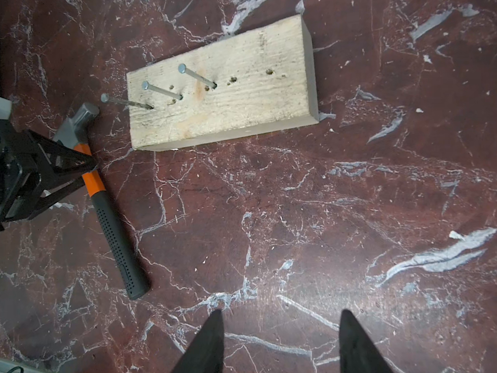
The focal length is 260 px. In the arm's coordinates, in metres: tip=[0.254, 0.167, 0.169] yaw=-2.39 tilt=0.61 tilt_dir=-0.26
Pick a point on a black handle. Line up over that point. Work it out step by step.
Black handle: pixel (131, 271)
Spot straight below the gripper: (339, 242)
Error right in the picture ~ -0.253 m
Error up in the picture ~ -0.051 m
Picture right, in the arm's axes = (cos(yaw), sin(yaw)) = (cos(-2.39), sin(-2.39)) = (-0.731, -0.683)
Picture up, in the arm's axes = (-sin(yaw), cos(yaw)) = (0.683, -0.731)
Move = error right * picture right + error up * picture up = -0.253 * (-0.731, -0.683) + (-0.051) * (0.683, -0.731) = (0.150, 0.210) m
Target = tip + move = (0.254, 0.167) + (0.150, 0.210) = (0.404, 0.377) m
Distance to move = sqrt(0.150**2 + 0.210**2) = 0.258 m
Lined up before moving (within 0.02 m)? 0.258 >= 0.02, so no
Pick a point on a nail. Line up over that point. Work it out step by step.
Nail: pixel (182, 67)
Spot straight below the gripper: (339, 242)
Error right in the picture ~ -0.109 m
Error up in the picture ~ 0.134 m
Picture right, in the arm's axes = (cos(yaw), sin(yaw)) = (cos(-2.39), sin(-2.39)) = (-0.731, -0.683)
Picture up, in the arm's axes = (-sin(yaw), cos(yaw)) = (0.683, -0.731)
Move = error right * picture right + error up * picture up = -0.109 * (-0.731, -0.683) + 0.134 * (0.683, -0.731) = (0.171, -0.024) m
Target = tip + move = (0.254, 0.167) + (0.171, -0.024) = (0.425, 0.143) m
Distance to move = sqrt(0.171**2 + (-0.024)**2) = 0.173 m
Lined up before moving (within 0.02 m)? 0.173 >= 0.02, so no
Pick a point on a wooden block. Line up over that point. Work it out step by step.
Wooden block: pixel (259, 66)
Spot straight below the gripper: (339, 242)
Error right in the picture ~ -0.064 m
Error up in the picture ~ 0.149 m
Picture right, in the arm's axes = (cos(yaw), sin(yaw)) = (cos(-2.39), sin(-2.39)) = (-0.731, -0.683)
Picture up, in the arm's axes = (-sin(yaw), cos(yaw)) = (0.683, -0.731)
Move = error right * picture right + error up * picture up = -0.064 * (-0.731, -0.683) + 0.149 * (0.683, -0.731) = (0.149, -0.065) m
Target = tip + move = (0.254, 0.167) + (0.149, -0.065) = (0.403, 0.102) m
Distance to move = sqrt(0.149**2 + (-0.065)**2) = 0.163 m
Lined up before moving (within 0.02 m)? 0.163 >= 0.02, so no
